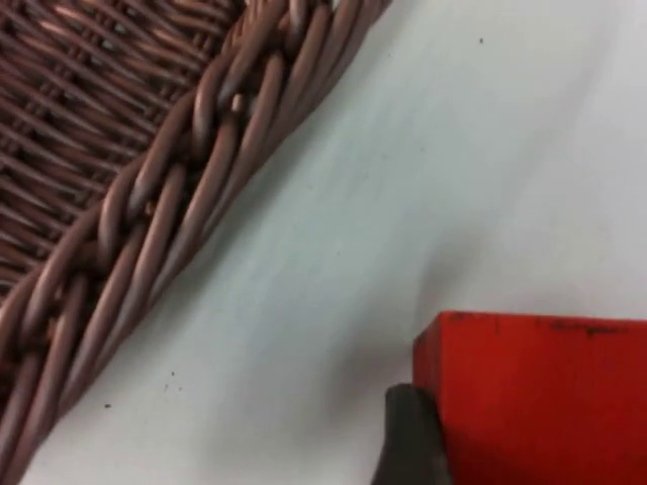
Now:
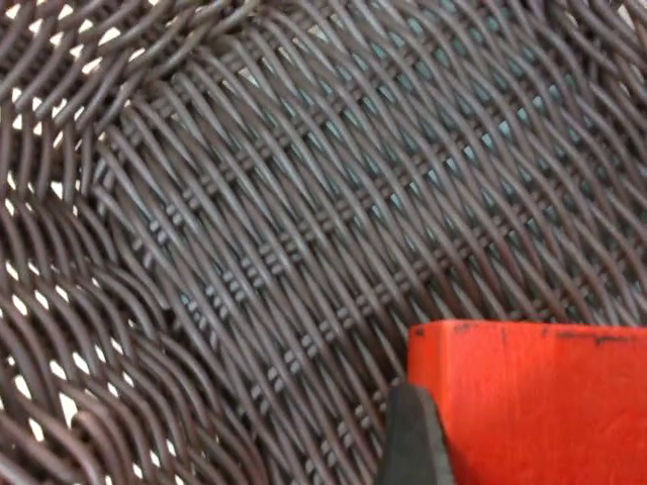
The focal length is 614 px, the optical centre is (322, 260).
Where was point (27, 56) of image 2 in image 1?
out of view
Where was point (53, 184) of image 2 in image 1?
out of view
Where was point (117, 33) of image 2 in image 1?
out of view
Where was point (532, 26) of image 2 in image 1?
out of view
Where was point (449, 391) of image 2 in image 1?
moved
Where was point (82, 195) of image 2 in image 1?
out of view
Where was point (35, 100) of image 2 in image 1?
out of view
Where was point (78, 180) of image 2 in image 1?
out of view
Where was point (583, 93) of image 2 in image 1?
out of view
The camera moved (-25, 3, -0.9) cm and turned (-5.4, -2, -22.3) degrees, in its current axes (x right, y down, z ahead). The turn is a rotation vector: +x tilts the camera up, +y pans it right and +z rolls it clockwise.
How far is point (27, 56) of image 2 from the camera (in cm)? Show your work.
Same point in image 1: out of view, so can't triangulate
Estimated depth: about 13.9 cm
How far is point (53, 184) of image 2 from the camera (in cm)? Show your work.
Same point in image 1: out of view, so can't triangulate
Estimated depth: about 15.2 cm
